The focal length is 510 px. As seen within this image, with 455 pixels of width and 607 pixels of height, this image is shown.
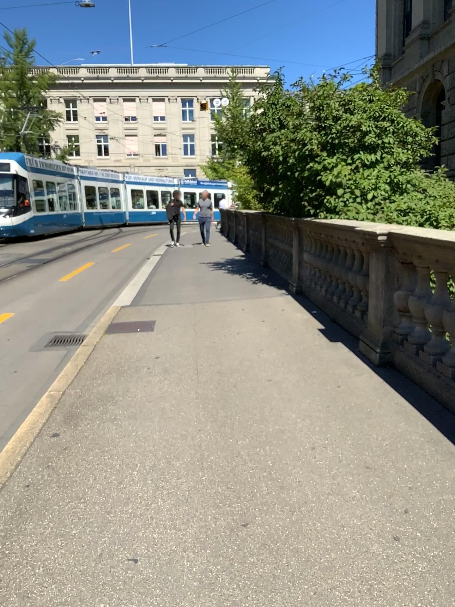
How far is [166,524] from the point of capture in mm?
2166

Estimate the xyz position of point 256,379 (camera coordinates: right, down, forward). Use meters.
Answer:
(0.21, 0.58, 3.80)

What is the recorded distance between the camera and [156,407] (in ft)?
11.1

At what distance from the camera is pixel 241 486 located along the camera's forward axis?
243cm

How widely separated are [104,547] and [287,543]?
2.39ft

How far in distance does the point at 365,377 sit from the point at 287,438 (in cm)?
113

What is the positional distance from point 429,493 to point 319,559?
0.69 meters

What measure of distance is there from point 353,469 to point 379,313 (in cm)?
183

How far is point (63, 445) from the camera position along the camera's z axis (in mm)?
2875

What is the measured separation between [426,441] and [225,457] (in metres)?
1.10

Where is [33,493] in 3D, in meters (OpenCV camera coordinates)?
(-0.94, 0.92, 2.44)

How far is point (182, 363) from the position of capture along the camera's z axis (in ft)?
13.9

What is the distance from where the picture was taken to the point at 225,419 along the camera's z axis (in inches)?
125

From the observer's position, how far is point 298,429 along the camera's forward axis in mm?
2975

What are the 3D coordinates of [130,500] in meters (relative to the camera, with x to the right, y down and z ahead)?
(-0.45, 0.92, 2.35)

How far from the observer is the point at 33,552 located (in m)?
2.04

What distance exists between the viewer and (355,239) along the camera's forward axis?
452 cm

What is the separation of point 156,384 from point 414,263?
6.77ft

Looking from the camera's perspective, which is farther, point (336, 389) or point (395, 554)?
point (336, 389)
